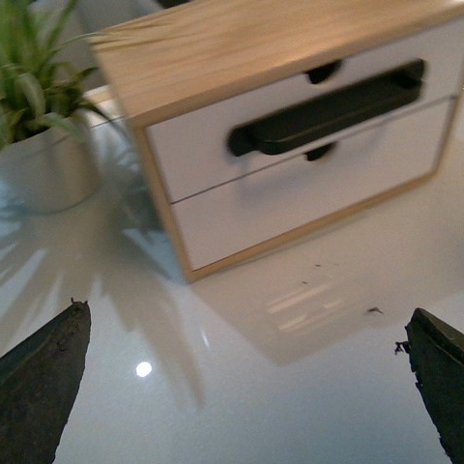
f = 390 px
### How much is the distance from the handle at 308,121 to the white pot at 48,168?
Around 36.1 cm

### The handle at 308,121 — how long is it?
Around 18.2 cm

